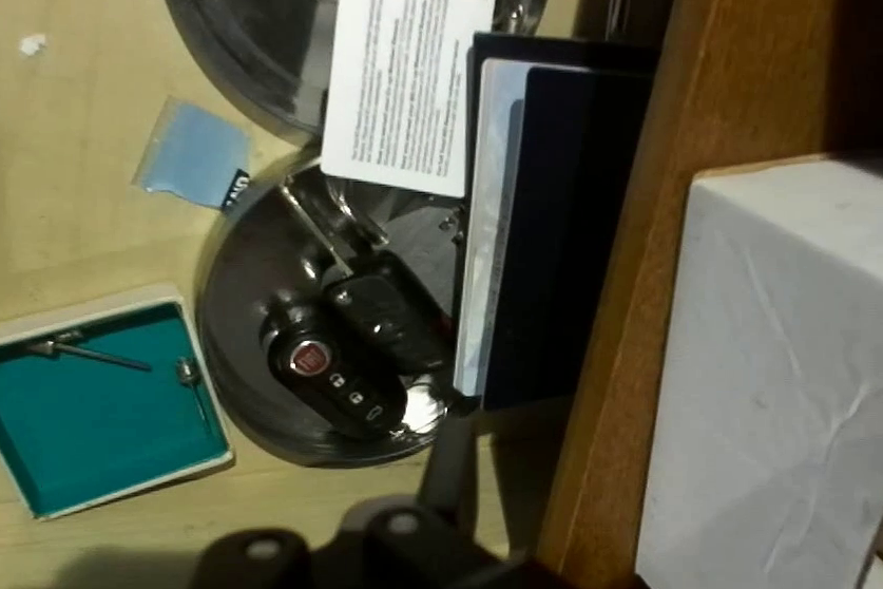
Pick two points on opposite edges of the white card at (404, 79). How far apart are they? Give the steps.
Actual size ~ 4.6 cm
Opposite edges: (331, 70), (465, 88)
Apparent size = sqrt((465 - 331)**2 + (88 - 70)**2) = 135 px
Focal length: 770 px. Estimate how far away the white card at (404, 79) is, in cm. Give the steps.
Distance = focal length * actual size / apparent size = 770 * 4.6 / 135 = 26.2 cm
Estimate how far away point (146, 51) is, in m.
0.237
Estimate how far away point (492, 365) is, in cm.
28.8
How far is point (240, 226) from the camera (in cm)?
25.6
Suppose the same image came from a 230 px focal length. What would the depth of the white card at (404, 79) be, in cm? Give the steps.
Distance = focal length * actual size / apparent size = 230 * 4.6 / 135 = 7.8 cm
